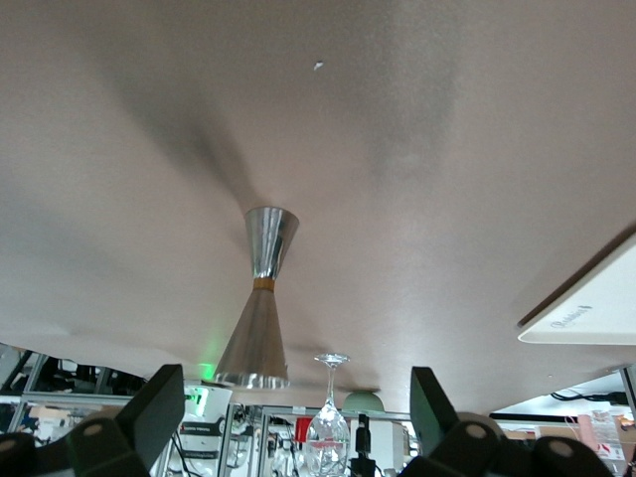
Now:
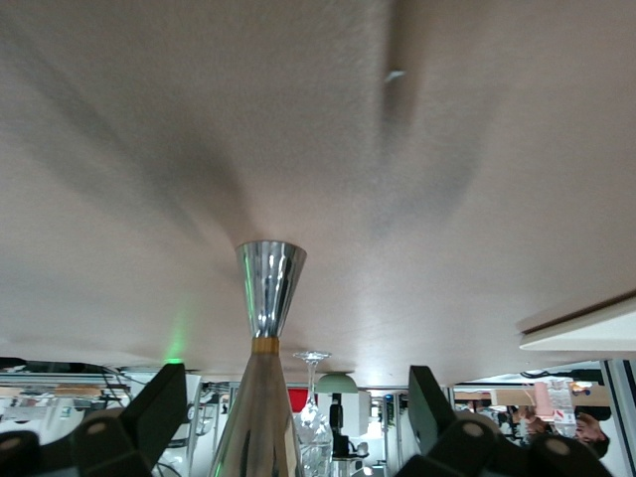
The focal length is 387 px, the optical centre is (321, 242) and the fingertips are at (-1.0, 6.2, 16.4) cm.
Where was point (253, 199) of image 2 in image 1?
[251, 158]
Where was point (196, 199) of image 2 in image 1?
[202, 157]
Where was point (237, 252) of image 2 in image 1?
[245, 219]
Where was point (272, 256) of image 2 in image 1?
[272, 219]
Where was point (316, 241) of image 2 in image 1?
[312, 208]
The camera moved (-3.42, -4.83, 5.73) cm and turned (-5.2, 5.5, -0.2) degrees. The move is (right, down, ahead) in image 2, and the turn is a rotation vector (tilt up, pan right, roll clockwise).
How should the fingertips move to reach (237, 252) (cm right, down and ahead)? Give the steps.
Match in image 1: (245, 219)
Lens distortion: small
Without the rotation = (245, 219) rotated by (5.2, -5.5, 0.2) degrees = (205, 182)
Disparity in y = 182 - 252 = -70 px
Pixels from centre = 182 - 242 = -60 px
Depth = (focal length × move down - pixels from centre × move ahead) / disparity = (387 × (-4.83) - (-60) × 5.73) / (-70) = (-1869.21 - (-343.8)) / (-70) = -1525.41 / (-70) = 21.8 cm
Right of the camera = (x - centre x) × depth / focal length = (237 - 321) × 21.8 / 387 = -4.7 cm
Down from the camera = (y - centre y) × depth / focal length = (252 - 242) × 21.8 / 387 = 0.6 cm
Offset = (right, down, depth) - fingertips = (-4.7, 0.6, 21.8) - (-1.0, 6.2, 16.4) = (-3.7, -5.6, 5.4) cm
Between the fingers? no
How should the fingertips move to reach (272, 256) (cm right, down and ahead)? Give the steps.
Match in image 1: (272, 219)
Lens distortion: small
Without the rotation = (272, 219) rotated by (5.2, -5.5, 0.2) degrees = (233, 182)
Disparity in y = 182 - 256 = -74 px
Pixels from centre = 182 - 242 = -60 px
Depth = (focal length × move down - pixels from centre × move ahead) / disparity = (387 × (-4.83) - (-60) × 5.73) / (-74) = (-1869.21 - (-343.8)) / (-74) = -1525.41 / (-74) = 20.6 cm
Right of the camera = (x - centre x) × depth / focal length = (272 - 321) × 20.6 / 387 = -2.6 cm
Down from the camera = (y - centre y) × depth / focal length = (256 - 242) × 20.6 / 387 = 0.7 cm
Offset = (right, down, depth) - fingertips = (-2.6, 0.7, 20.6) - (-1.0, 6.2, 16.4) = (-1.6, -5.5, 4.2) cm
Between the fingers? no
